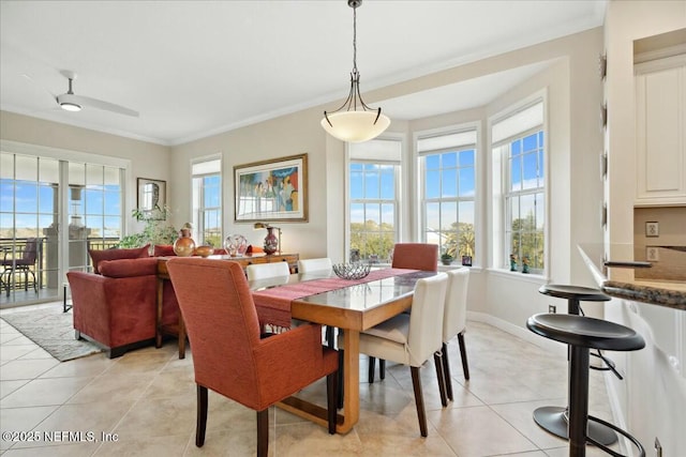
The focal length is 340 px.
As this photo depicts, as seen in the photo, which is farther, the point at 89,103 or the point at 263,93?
the point at 263,93

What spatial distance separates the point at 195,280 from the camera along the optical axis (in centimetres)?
153

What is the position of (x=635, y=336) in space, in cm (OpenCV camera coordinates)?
(108, 40, 124)

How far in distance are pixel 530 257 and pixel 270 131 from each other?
12.9 ft

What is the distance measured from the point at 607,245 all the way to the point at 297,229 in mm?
3535

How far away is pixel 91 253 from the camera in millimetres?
3904

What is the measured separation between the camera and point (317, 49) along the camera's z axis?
332 centimetres

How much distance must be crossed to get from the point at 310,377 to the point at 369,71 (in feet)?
10.9

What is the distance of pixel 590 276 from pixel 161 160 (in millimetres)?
7109

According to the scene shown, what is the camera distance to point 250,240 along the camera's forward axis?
17.9 feet

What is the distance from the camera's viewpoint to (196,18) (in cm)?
280

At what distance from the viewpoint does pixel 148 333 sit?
321 centimetres

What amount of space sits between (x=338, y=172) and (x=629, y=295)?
398cm

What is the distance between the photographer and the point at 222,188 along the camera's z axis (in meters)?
5.84

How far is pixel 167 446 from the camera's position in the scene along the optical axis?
5.75ft

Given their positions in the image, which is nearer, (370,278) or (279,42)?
(370,278)

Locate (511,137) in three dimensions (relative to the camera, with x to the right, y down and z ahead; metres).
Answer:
(1.91, -1.03, 3.79)

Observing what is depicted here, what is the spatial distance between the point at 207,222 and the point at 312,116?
3.10m

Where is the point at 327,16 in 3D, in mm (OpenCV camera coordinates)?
(-129, -1761, 2779)

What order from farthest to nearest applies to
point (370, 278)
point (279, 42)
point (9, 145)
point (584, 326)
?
point (9, 145), point (279, 42), point (370, 278), point (584, 326)

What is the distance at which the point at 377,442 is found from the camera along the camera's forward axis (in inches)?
70.3

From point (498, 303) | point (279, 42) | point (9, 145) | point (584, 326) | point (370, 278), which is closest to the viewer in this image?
point (584, 326)

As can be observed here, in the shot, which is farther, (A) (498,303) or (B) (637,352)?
(A) (498,303)
